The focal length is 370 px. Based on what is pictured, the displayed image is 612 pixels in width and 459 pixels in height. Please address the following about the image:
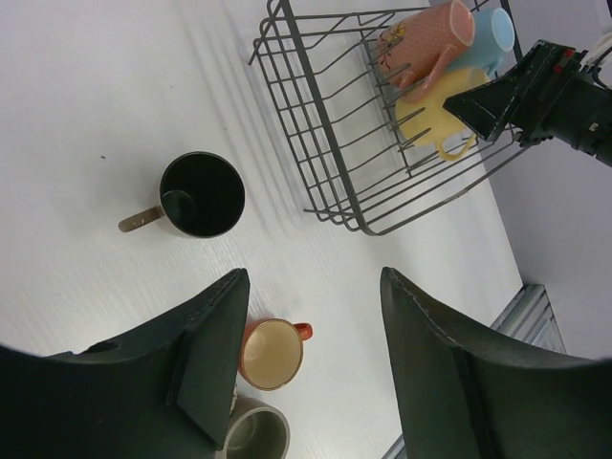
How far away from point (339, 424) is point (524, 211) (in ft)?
1.753

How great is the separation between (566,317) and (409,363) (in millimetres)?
819

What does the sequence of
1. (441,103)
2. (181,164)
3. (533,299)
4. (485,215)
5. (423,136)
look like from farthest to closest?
1. (533,299)
2. (485,215)
3. (423,136)
4. (441,103)
5. (181,164)

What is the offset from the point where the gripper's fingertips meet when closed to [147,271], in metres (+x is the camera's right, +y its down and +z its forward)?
(-0.149, 0.018, 0.189)

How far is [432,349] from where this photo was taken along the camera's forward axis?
82 millimetres

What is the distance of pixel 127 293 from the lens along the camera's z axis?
0.328 m

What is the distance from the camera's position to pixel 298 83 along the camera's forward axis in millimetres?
448

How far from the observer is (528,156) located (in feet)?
2.177

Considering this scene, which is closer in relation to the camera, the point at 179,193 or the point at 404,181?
the point at 179,193

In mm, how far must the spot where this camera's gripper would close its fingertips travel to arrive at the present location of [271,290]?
266

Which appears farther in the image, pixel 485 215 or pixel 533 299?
pixel 533 299

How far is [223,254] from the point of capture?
0.380m

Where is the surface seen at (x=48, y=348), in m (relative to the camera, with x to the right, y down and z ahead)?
(-0.208, 0.094, 0.292)

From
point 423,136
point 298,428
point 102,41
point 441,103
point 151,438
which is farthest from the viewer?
point 423,136

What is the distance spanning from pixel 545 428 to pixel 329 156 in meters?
0.435

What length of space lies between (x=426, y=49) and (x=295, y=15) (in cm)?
16.3

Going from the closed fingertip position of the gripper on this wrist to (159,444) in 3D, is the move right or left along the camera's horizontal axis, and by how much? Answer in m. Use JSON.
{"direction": "left", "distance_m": 0.030}

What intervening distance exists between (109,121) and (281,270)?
221 millimetres

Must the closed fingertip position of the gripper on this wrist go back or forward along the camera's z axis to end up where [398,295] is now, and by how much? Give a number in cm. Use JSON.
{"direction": "back", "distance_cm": 3.3}

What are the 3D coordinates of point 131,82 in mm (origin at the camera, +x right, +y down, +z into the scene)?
(-166, -136, 342)

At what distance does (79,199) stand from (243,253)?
15.6 cm

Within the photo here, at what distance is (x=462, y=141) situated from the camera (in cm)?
63.4

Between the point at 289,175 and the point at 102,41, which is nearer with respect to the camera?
the point at 102,41

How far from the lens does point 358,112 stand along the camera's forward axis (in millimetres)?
500

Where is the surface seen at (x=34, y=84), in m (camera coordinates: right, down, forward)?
(-0.225, -0.118, 0.301)

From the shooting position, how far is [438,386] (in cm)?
7.8

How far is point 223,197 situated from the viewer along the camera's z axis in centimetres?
32.6
